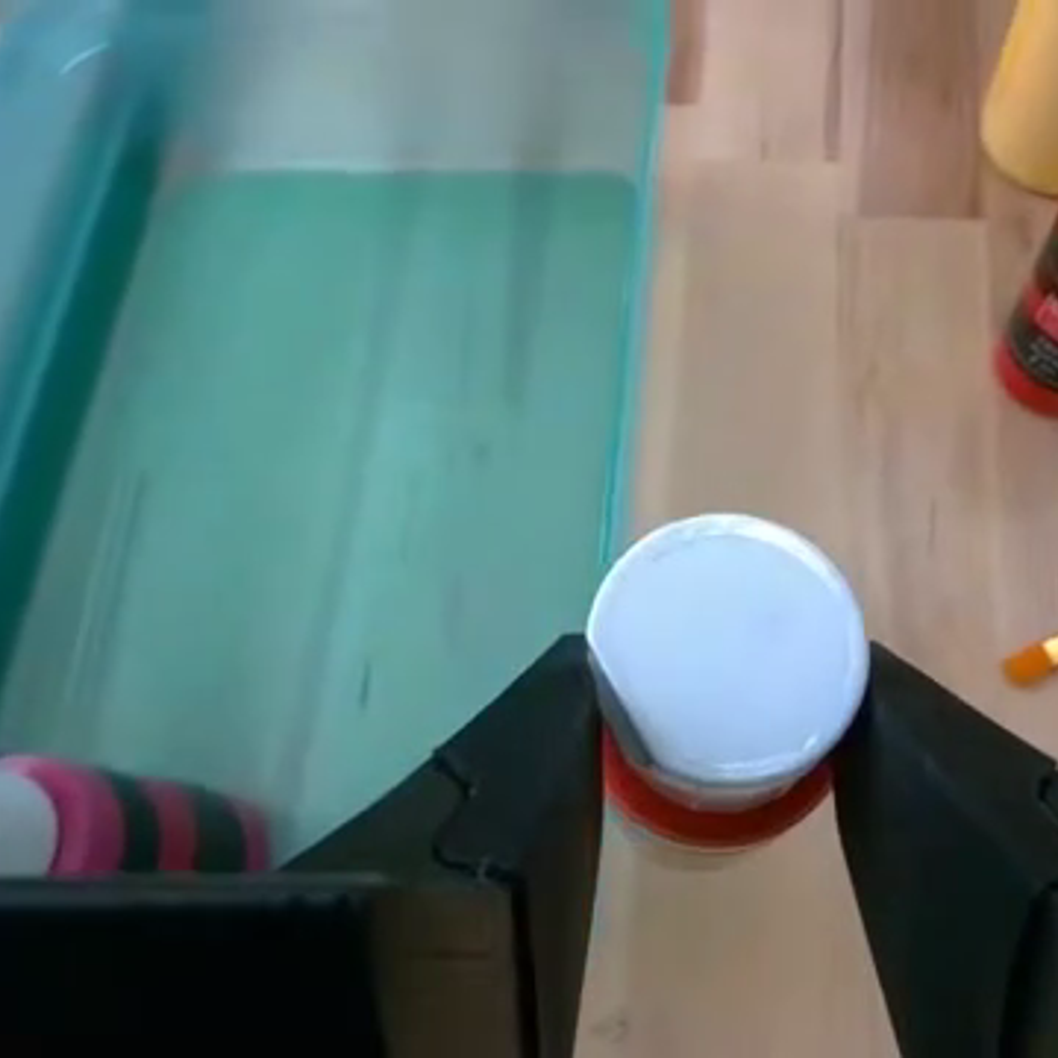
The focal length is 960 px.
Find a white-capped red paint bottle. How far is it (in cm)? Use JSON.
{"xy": [718, 662], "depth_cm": 8.8}
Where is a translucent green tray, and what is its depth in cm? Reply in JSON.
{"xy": [398, 442], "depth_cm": 27.8}
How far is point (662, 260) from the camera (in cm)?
29.4
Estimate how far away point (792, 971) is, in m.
0.220
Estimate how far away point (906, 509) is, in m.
0.258
